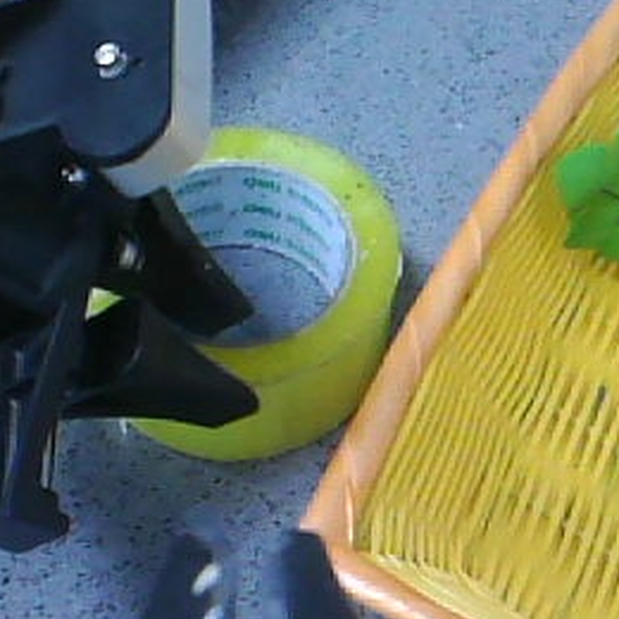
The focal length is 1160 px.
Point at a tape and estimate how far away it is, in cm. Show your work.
Position in the image: (296, 220)
Opposite edges: (248, 458), (303, 136)
Apparent size = sqrt((303 - 248)^2 + (458 - 136)^2) = 327 px
Real size: about 11.4 cm
Distance = focal length * real size / apparent size = 1160 * 11.4 / 327 = 40.4 cm
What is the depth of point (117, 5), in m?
0.25
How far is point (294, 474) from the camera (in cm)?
39.0
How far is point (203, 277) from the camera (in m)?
0.34
